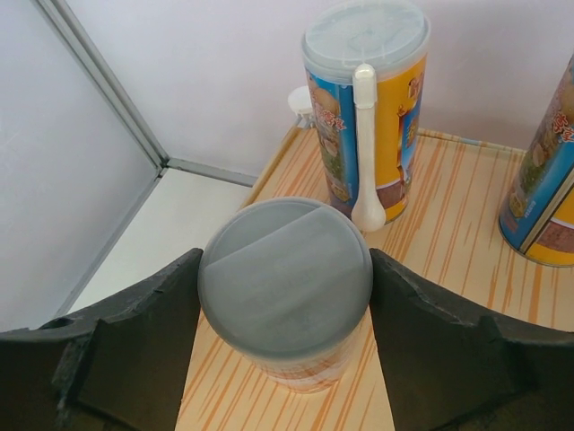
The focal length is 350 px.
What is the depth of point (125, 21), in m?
0.51
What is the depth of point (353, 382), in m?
0.21
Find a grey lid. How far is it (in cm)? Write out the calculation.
Location: (285, 269)
Endpoints: (199, 277), (371, 277)
Apparent size = 371 - 199 = 172 px
Real size ≈ 6.5 cm
Depth = focal length × real size / apparent size = 350 × 6.5 / 172 = 13.2 cm
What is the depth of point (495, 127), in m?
0.42
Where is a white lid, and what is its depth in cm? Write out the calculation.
Location: (379, 33)
Endpoints: (302, 47), (429, 28)
Apparent size = √((429 - 302)² + (47 - 28)²) = 128 px
Real size ≈ 6.4 cm
Depth = focal length × real size / apparent size = 350 × 6.4 / 128 = 17.5 cm
